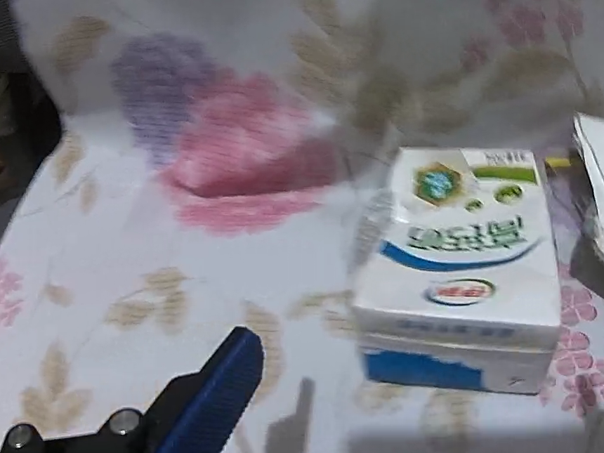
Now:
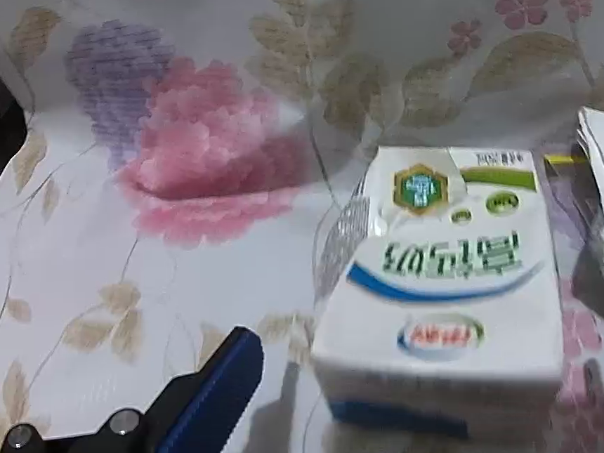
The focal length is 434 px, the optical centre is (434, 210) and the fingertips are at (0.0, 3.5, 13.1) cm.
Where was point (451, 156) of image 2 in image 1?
[463, 156]
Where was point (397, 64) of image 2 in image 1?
[416, 77]
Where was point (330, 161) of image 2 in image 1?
[355, 163]
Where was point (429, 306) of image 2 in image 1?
[449, 272]
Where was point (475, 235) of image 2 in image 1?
[486, 220]
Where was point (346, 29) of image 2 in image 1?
[374, 46]
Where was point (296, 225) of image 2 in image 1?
[326, 218]
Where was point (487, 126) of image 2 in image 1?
[494, 131]
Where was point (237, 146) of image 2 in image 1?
[273, 148]
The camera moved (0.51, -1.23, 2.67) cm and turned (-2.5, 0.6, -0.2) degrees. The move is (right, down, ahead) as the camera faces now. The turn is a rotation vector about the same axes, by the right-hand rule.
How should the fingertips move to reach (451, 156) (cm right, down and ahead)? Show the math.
Match in image 1: (463, 156)
Lens distortion: small
Corrected for the turn = (463, 156) rotated by (2.5, -0.6, 0.2) degrees = (459, 137)
Disparity in y = 137 - 156 = -19 px
Pixels from centre = 137 - 210 = -73 px
Depth = (focal length × move down - pixels from centre × move ahead) / disparity = (434 × (-1.23) - (-73) × 2.67) / (-19) = (-533.82 - (-194.91)) / (-19) = -338.91 / (-19) = 17.8 cm
Right of the camera = (x - centre x) × depth / focal length = (451 - 434) × 17.8 / 434 = 0.7 cm
Down from the camera = (y - centre y) × depth / focal length = (156 - 210) × 17.8 / 434 = -2.2 cm
Offset = (right, down, depth) - fingertips = (0.7, -2.2, 17.8) - (0.0, 3.5, 13.1) = (0.7, -5.7, 4.7) cm
Between the fingers? no
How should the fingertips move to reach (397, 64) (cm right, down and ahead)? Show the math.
Match in image 1: (416, 77)
Lens distortion: too large to triangulate
Depth by eye ≈ 16.7 cm
Right of the camera ≈ -1.5 cm
Down from the camera ≈ -5.9 cm
Offset = (right, down, depth) - fingertips = (-1.5, -5.9, 16.7) - (0.0, 3.5, 13.1) = (-1.5, -9.4, 3.6) cm
Between the fingers? no
